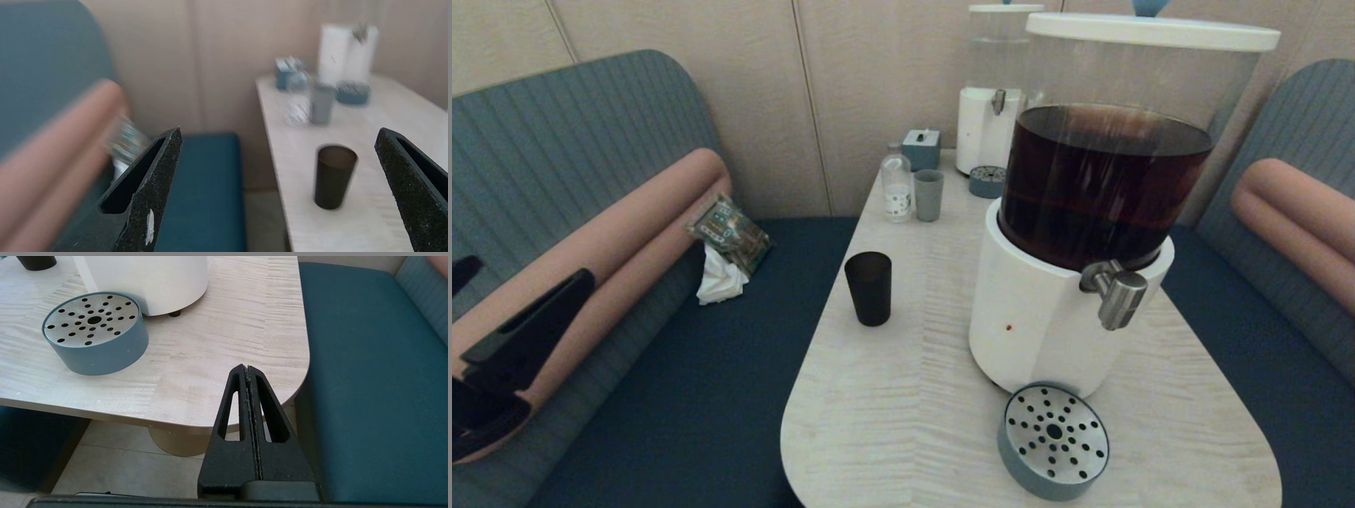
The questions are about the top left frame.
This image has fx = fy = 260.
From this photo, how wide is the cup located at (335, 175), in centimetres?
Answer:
6.2
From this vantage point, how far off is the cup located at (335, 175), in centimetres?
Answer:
45.5
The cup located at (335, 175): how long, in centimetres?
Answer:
12.4
